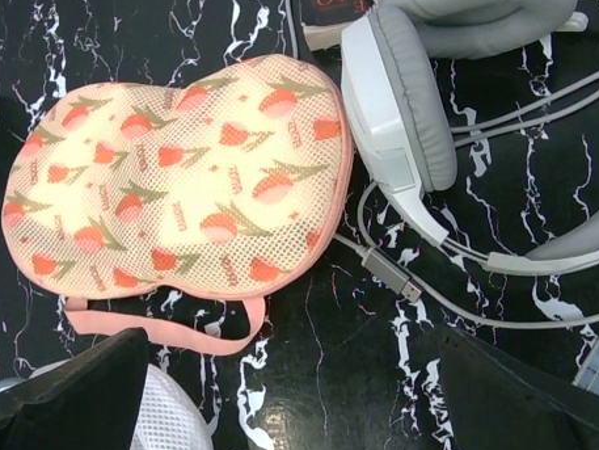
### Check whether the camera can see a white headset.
yes

